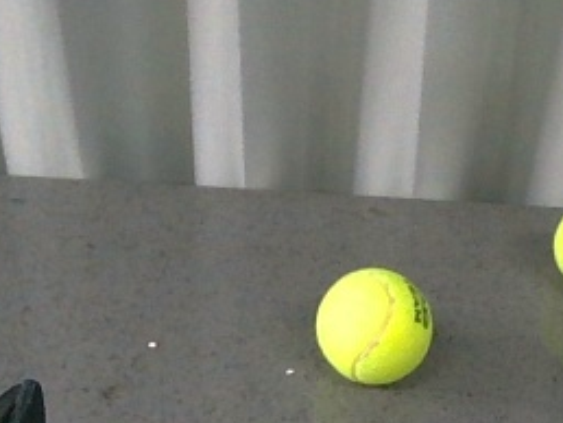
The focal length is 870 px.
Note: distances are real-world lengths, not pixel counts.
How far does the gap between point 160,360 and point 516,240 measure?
0.296 meters

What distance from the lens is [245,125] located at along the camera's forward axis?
0.683 m

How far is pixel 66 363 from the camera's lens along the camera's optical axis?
519 mm

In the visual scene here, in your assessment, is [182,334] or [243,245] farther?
[243,245]

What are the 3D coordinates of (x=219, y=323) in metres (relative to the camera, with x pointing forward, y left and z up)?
(0.556, 0.039, -0.072)

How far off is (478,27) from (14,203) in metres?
0.379

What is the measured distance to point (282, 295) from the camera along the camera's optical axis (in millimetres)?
585

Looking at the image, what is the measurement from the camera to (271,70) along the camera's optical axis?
66.8 cm

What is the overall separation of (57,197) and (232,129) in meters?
0.147

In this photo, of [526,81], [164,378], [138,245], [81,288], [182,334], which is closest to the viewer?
[164,378]

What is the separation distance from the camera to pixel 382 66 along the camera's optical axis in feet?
2.175

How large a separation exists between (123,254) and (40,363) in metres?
0.127

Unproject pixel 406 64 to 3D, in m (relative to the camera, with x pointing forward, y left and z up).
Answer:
(0.651, -0.094, 0.110)

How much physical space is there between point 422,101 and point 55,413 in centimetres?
35.3

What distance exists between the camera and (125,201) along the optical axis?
69.3 cm

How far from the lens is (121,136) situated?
734mm

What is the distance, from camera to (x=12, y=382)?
0.502 m

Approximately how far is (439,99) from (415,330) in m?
0.250

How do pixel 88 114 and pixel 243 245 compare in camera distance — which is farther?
pixel 88 114

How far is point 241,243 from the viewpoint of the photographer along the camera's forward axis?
64.3 centimetres

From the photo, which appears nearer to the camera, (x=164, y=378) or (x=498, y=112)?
(x=164, y=378)

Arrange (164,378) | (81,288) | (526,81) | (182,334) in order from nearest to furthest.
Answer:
(164,378), (182,334), (81,288), (526,81)

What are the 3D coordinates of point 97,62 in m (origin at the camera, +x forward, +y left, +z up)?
(0.689, 0.143, 0.116)
